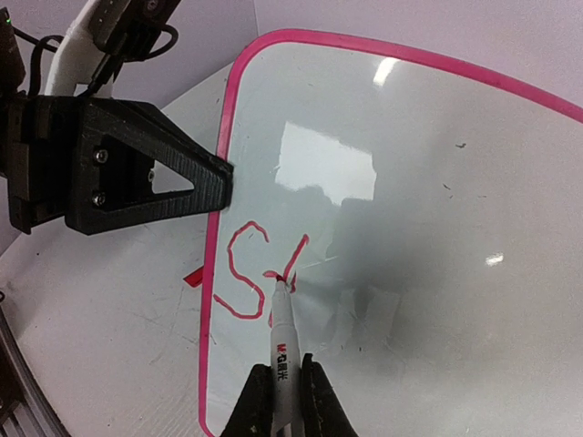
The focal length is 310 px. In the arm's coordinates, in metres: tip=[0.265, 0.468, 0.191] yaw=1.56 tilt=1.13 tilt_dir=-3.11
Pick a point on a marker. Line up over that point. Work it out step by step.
Marker: pixel (284, 332)
Where the gripper would land: (306, 407)
Gap right in the image ~ -0.002 m
Gap up in the image ~ 0.014 m
Image right, in the arm's axes = (cos(yaw), sin(yaw)) = (cos(1.56), sin(1.56)) = (0.011, 1.000)
Image up, in the arm's axes = (-sin(yaw), cos(yaw)) = (-1.000, 0.011)
Move = gap right * image right + gap up * image up = -0.002 * (0.011, 1.000) + 0.014 * (-1.000, 0.011) = (-0.014, -0.002) m
Goal = tip + move = (0.265, 0.468) + (-0.014, -0.002) = (0.251, 0.466) m
Distance to move = sqrt((-0.014)**2 + (-0.002)**2) = 0.014 m
Lined up before the move (within 0.02 m)? 0.014 < 0.02, so yes
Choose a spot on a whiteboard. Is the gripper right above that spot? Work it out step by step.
Whiteboard: pixel (437, 182)
Where the gripper would land: (306, 407)
Gap right in the image ~ 0.060 m
Gap up in the image ~ 0.064 m
Image right, in the arm's axes = (cos(yaw), sin(yaw)) = (cos(1.56), sin(1.56)) = (0.011, 1.000)
Image up, in the arm's axes = (-sin(yaw), cos(yaw)) = (-1.000, 0.011)
Move = gap right * image right + gap up * image up = 0.060 * (0.011, 1.000) + 0.064 * (-1.000, 0.011) = (-0.063, 0.061) m
Goal = tip + move = (0.265, 0.468) + (-0.063, 0.061) = (0.202, 0.529) m
Distance to move = sqrt((-0.063)**2 + 0.061**2) = 0.088 m
Lined up (within 0.02 m)? 0.088 >= 0.02, so no
